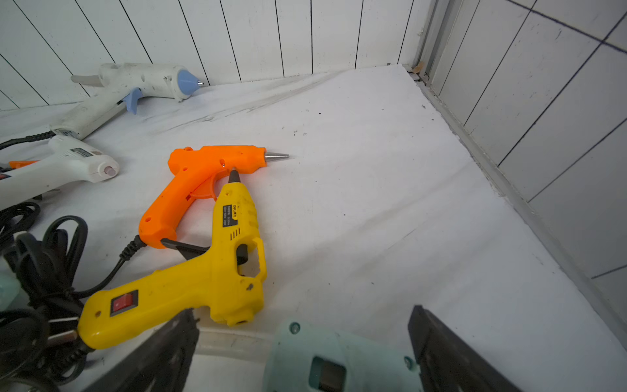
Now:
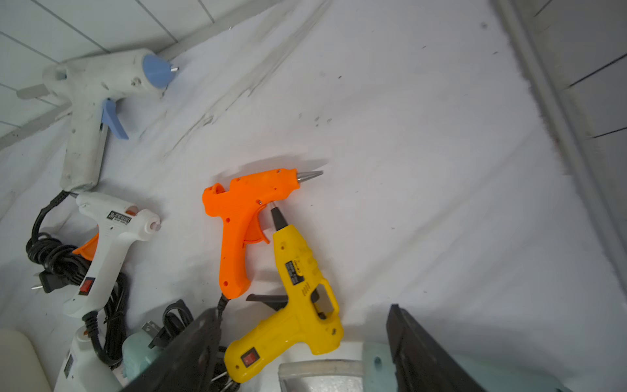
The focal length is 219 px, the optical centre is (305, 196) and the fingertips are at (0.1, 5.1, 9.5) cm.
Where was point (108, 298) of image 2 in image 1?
[11, 206]
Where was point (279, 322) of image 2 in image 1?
[185, 266]
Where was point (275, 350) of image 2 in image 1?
[162, 298]
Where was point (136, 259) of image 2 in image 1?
[64, 201]
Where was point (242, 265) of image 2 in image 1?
[176, 213]
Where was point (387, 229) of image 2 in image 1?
[339, 214]
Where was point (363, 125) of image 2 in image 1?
[331, 140]
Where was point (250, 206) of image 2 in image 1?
[212, 163]
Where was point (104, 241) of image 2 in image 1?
[49, 160]
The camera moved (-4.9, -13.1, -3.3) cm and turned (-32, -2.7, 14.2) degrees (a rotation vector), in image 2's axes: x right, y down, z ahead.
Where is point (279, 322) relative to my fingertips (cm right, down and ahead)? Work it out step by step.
Same point in image 1: (185, 266)
Lens distortion: small
Corrected for the turn = (185, 266) rotated by (32, 2.7, -14.2) degrees = (208, 166)
Shift in y = 166 - 322 = -156 px
Pixels from centre = 166 - 196 = -30 px
Depth = (focal length × move down - pixels from centre × move ahead) / shift = (219 × (-13.1) - (-30) × (-3.3)) / (-156) = (-2868.9 - 99) / (-156) = -2967.9 / (-156) = 19.0 cm
Right of the camera ≈ -2.3 cm
Down from the camera ≈ 10.2 cm
Offset = (right, down, depth) - fingertips = (-2.3, 10.2, 19.0) - (0.1, 5.1, 9.5) = (-2.4, 5.1, 9.5) cm
If I closed now, would that point be between the fingertips? no
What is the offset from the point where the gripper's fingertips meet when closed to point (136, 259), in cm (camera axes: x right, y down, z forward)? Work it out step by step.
Same point in image 1: (64, 201)
Lens distortion: small
Corrected for the turn = (64, 201) rotated by (32, 2.7, -14.2) degrees = (63, 136)
Shift in y = 136 - 259 = -123 px
Pixels from centre = 136 - 196 = -60 px
Depth = (focal length × move down - pixels from centre × move ahead) / shift = (219 × (-13.1) - (-60) × (-3.3)) / (-123) = (-2868.9 - 198) / (-123) = -3066.9 / (-123) = 24.9 cm
Right of the camera ≈ -19.2 cm
Down from the camera ≈ 6.7 cm
Offset = (right, down, depth) - fingertips = (-19.2, 6.7, 24.9) - (0.1, 5.1, 9.5) = (-19.3, 1.6, 15.4) cm
If I closed now, would that point be between the fingertips? no
